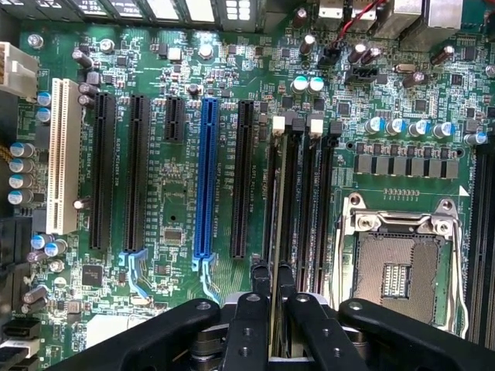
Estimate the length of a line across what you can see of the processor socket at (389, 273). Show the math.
Actual size ≈ 4.8 cm
Opposite edges: (355, 268), (433, 280)
Apparent size = √((433 − 355)² + (280 − 268)²) = 79 px
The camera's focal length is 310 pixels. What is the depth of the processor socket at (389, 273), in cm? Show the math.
Depth = focal length × actual size ÷ apparent size = 310 × 4.8 ÷ 79 = 18.8 cm
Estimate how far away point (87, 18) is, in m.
0.173
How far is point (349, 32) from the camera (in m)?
0.176
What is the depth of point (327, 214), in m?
0.178
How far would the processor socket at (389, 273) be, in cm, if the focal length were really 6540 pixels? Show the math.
Depth = focal length × actual size ÷ apparent size = 6540 × 4.8 ÷ 79 = 397.4 cm
